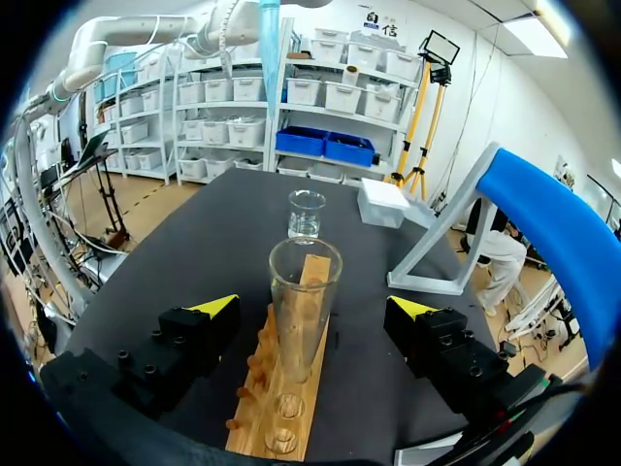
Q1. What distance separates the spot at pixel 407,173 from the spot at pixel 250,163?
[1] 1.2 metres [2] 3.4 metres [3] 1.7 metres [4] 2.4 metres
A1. [3]

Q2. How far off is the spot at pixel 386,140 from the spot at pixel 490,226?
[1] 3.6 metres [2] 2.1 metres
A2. [2]

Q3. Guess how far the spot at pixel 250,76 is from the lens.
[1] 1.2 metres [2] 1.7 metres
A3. [2]

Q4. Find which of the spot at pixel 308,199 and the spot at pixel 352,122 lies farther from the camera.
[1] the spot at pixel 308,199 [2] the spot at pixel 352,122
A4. [2]

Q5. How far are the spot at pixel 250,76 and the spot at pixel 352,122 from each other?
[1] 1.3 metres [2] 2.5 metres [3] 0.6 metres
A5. [1]

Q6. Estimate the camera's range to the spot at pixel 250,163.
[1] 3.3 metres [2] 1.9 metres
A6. [2]

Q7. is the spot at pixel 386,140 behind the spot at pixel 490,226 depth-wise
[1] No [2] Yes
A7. [2]

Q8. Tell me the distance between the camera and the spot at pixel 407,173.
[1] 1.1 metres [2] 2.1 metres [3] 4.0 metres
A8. [2]

